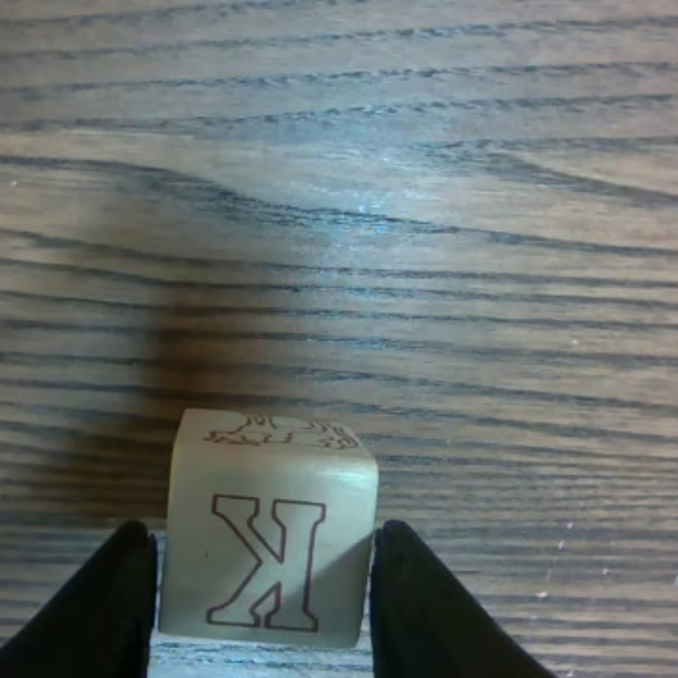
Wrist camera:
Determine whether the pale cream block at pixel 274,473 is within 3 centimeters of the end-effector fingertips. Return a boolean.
true
